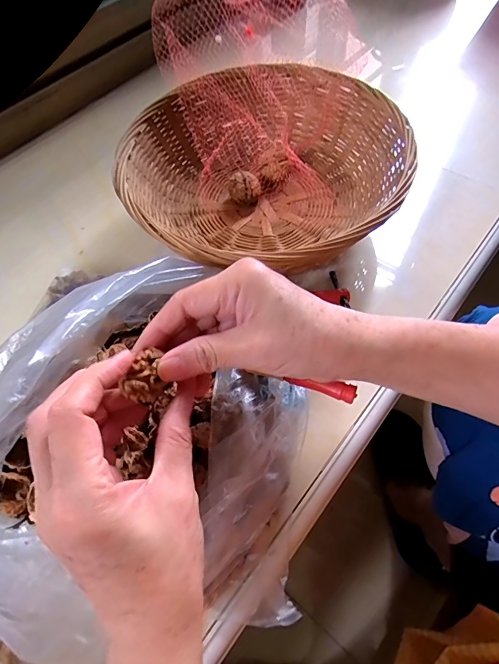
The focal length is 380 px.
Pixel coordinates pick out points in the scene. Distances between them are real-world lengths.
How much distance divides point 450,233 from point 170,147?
31.0 centimetres

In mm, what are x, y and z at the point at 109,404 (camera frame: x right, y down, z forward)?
(-80, 41, 217)

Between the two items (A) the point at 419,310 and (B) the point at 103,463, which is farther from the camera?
(A) the point at 419,310

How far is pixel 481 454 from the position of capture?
328 millimetres

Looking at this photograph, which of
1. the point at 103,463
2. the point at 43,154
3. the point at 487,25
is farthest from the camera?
the point at 487,25

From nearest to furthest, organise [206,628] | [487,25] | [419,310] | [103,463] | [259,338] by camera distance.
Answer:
1. [103,463]
2. [259,338]
3. [206,628]
4. [419,310]
5. [487,25]

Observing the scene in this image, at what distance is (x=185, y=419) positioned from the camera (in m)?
0.210

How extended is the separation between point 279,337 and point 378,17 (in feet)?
2.794

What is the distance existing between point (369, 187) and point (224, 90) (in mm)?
186

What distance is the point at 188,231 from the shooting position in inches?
15.44

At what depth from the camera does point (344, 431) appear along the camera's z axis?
0.291m

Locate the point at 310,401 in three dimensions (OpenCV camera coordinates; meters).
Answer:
(0.046, 0.052, 0.286)

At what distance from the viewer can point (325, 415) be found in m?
0.290

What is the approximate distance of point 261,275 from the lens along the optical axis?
207mm

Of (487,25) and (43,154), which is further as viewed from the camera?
(487,25)

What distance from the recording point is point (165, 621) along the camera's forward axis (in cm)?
16.3

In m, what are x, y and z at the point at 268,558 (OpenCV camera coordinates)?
(0.012, 0.146, 0.247)

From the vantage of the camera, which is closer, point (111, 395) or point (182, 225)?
point (111, 395)

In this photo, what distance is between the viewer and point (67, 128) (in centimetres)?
51.9

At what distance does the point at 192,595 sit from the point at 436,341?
181 mm

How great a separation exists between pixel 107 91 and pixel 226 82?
218mm

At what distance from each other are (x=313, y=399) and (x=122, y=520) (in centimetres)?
16.5

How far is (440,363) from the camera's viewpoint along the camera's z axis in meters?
0.221
